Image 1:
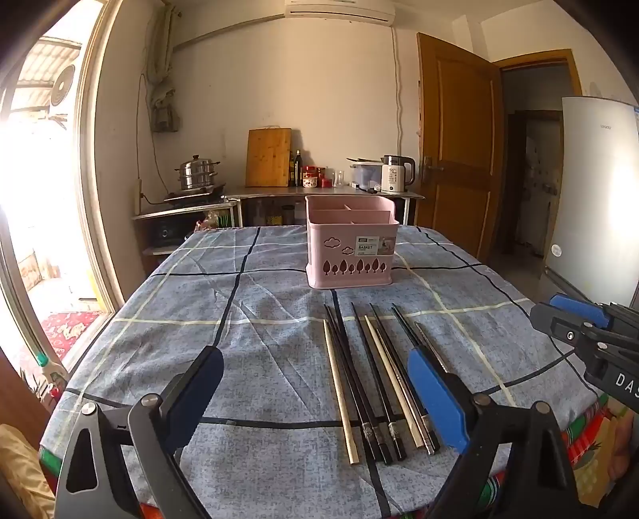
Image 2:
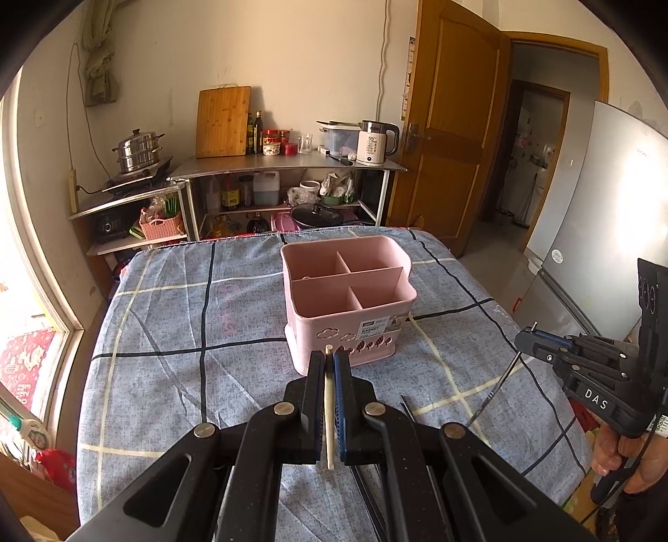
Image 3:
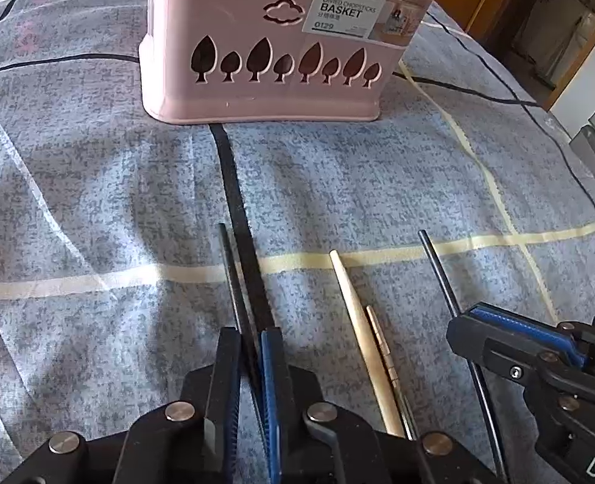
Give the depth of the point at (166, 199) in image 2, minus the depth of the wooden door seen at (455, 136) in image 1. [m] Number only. -0.23
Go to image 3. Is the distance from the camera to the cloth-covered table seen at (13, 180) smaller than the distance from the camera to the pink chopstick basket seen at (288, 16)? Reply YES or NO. YES
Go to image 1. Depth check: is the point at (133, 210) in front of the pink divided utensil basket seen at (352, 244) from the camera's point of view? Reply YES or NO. NO
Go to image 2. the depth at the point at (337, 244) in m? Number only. 0.32
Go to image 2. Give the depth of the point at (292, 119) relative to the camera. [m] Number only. 1.29
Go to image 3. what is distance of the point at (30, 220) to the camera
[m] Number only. 0.12
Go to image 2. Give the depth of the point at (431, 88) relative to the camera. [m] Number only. 1.01
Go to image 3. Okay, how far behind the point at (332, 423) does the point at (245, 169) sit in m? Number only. 0.09
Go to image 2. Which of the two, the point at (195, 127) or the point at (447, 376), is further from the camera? point at (195, 127)
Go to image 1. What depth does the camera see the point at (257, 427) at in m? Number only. 0.18
